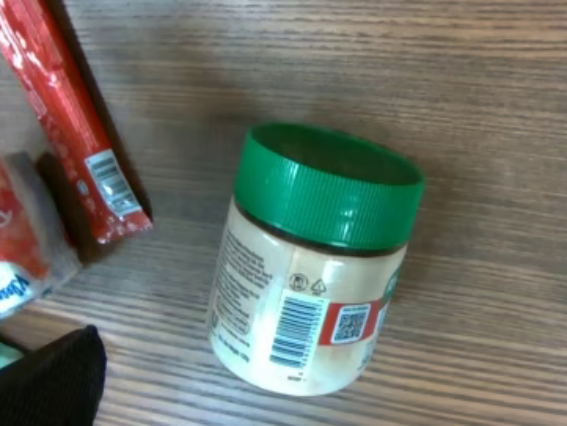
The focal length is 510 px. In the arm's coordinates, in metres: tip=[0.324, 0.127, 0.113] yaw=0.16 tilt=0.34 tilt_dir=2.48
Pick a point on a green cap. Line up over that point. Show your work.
Green cap: at (327, 186)
Where the gripper would land: (404, 233)
Error right in the image: about -0.021 m
Error up in the image: about 0.019 m
Image right, in the arm's axes = (cos(yaw), sin(yaw)) = (cos(0.16), sin(0.16)) = (0.987, 0.159)
Image up, in the arm's axes = (-sin(yaw), cos(yaw)) = (-0.159, 0.987)
Move = error right * image right + error up * image up = -0.021 * (0.987, 0.159) + 0.019 * (-0.159, 0.987) = (-0.024, 0.015) m
Goal = tip + move = (0.324, 0.127) + (-0.024, 0.015) = (0.300, 0.142) m
Length of the move = sqrt((-0.024)^2 + 0.015^2) = 0.028 m
Lined up before moving (within 0.02 m)? 0.028 >= 0.02, so no
